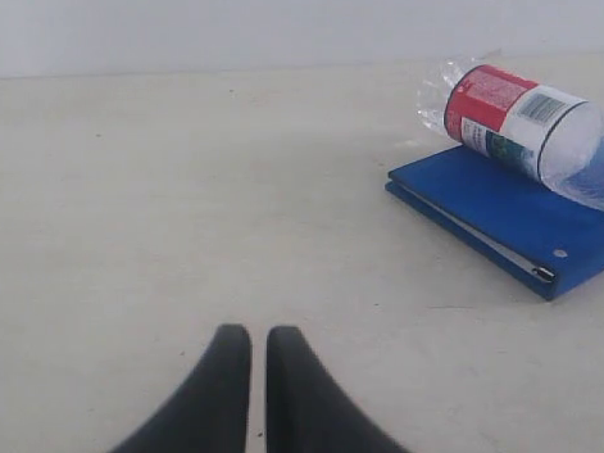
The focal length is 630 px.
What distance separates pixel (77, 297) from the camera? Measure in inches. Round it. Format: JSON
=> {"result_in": 14}
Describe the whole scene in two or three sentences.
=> A pale, slightly marked tabletop fills most of the view, with a light wall or backdrop along the top. On the right, a clear plastic container with a red and white label lies on its side on top of a flat blue object that looks like a book or case. Two dark gripper fingers reach in from the bottom edge.
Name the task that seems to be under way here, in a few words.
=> Possibly picking up or placing tabletop objects
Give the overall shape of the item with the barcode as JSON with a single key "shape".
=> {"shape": "cylindrical"}
